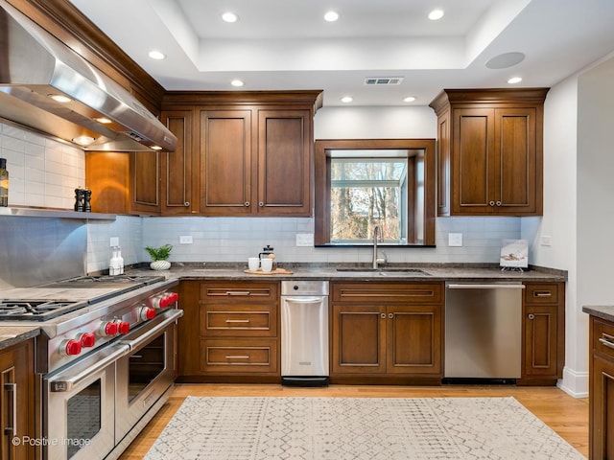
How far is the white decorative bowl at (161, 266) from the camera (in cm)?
347.1
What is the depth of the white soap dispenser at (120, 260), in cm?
305.5
